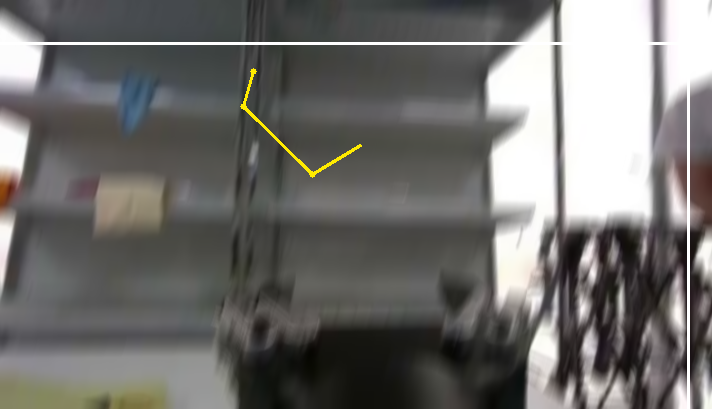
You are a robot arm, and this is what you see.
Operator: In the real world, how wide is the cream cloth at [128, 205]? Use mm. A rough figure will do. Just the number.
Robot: 197
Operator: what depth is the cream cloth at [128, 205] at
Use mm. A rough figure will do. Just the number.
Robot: 1116
